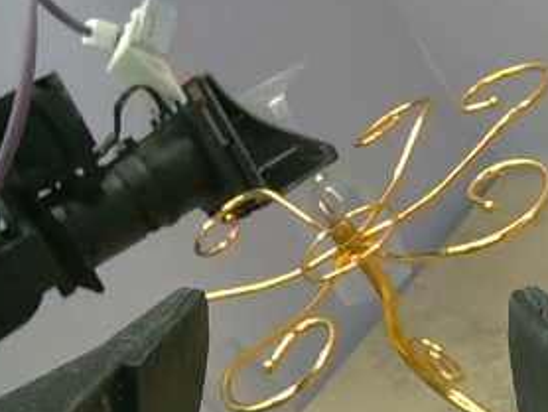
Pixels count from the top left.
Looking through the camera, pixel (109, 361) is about 107 millimeters away.
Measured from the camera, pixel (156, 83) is 523 millimeters away.
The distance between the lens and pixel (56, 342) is 800 millimeters.
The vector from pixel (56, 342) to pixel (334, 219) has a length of 498 millimeters.
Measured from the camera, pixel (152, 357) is 113 millimeters away.
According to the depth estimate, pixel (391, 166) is 994 millimeters from the camera.
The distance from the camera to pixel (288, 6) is 914 millimeters.
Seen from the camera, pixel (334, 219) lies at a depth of 386 millimeters.
